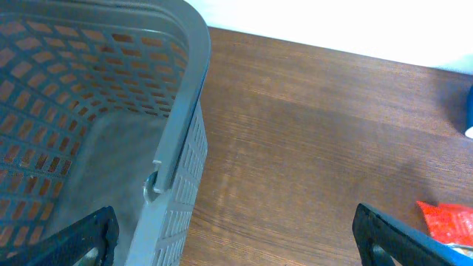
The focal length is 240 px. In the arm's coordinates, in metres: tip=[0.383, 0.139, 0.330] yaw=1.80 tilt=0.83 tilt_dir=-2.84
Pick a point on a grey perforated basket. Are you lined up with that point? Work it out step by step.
Grey perforated basket: at (104, 59)
Spot straight below the gripper: (251, 225)
Offset right in the picture ≈ -0.190 m
Offset up in the picture ≈ 0.202 m
Picture right, in the arm's axes = (cos(yaw), sin(yaw)) = (cos(1.80), sin(1.80)) = (-0.227, 0.974)
Picture up, in the arm's axes = (-sin(yaw), cos(yaw)) = (-0.974, -0.227)
Move = offset right × picture right + offset up × picture up = -0.190 × (-0.227, 0.974) + 0.202 × (-0.974, -0.227) = (-0.154, -0.231) m
Goal = tip + move = (0.383, 0.139) + (-0.154, -0.231) = (0.229, -0.092) m
Length of the move = √((-0.154)² + (-0.231)²) = 0.278 m
Lined up (within 0.02 m)? 0.278 ≥ 0.02, so no
